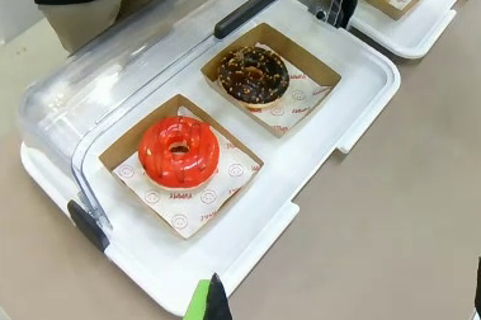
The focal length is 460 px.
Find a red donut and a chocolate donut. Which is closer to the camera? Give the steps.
Red donut: pixel (179, 151), depth ≈ 51.2 cm
Chocolate donut: pixel (253, 73), depth ≈ 59.5 cm
Compare the depths: 51.2 < 59.5
Closer to the camera: red donut
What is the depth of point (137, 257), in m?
0.45
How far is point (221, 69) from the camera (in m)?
0.59
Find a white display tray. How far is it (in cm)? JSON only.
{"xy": [165, 263], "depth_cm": 45.9}
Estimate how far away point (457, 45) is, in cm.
76.3
